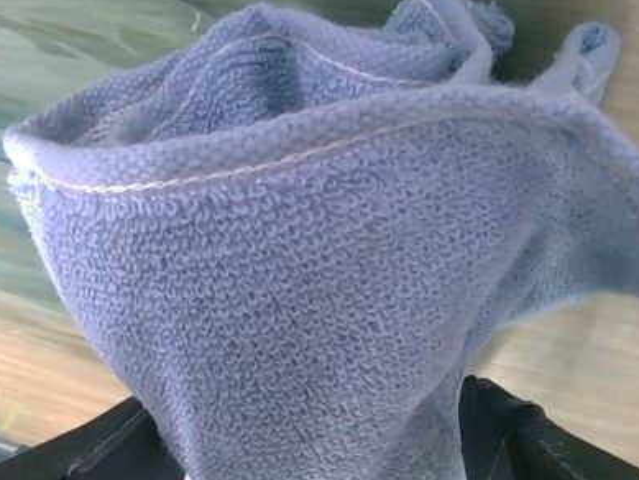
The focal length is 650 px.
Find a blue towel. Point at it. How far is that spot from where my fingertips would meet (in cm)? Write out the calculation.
Where the fingertips would meet: pixel (323, 387), depth ~ 14.9 cm
Blue towel: pixel (291, 219), depth ~ 8.8 cm
Ahead = object depth - fingertip depth = 8.8 - 14.9 = -6.1 cm
Right of the fingertips ~ -0.3 cm
Down from the fingertips ~ -3.0 cm
Distance = sqrt(ahead**2 + right**2 + down**2) = sqrt((-6.1)**2 + (-0.3)**2 + (-3.0)**2) = 6.8 cm
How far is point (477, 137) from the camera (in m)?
0.090
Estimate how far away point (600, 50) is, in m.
0.122
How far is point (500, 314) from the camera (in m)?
0.127
